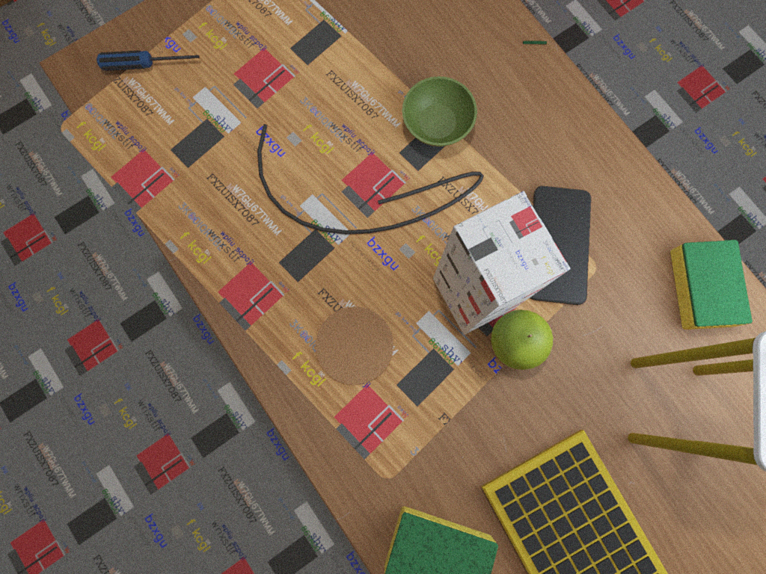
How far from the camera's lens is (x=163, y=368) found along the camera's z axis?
1.560 meters

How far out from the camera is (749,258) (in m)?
1.615

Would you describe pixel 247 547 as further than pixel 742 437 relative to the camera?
Yes

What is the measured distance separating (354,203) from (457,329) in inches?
7.75

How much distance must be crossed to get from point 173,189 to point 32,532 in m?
1.260

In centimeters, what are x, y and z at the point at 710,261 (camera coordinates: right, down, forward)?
(37.2, -2.8, 65.2)

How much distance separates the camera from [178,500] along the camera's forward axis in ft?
4.901

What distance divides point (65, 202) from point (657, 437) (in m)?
1.654

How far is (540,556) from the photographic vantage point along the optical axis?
0.607 metres

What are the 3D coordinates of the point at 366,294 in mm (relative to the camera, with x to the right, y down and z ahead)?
(-20, 8, 679)

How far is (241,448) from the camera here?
151.9cm

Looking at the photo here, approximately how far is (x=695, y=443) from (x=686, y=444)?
0.045ft

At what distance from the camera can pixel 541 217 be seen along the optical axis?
0.688 metres

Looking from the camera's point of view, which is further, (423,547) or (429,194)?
(429,194)

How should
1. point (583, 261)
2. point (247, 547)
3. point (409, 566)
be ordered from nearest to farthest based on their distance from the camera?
1. point (409, 566)
2. point (583, 261)
3. point (247, 547)

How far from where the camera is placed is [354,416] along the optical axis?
651mm

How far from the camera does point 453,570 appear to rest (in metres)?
0.583

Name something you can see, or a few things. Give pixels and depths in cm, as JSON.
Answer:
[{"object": "screwdriver", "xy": [132, 60], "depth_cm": 71.8}, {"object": "phone", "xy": [570, 238], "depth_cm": 68.3}]
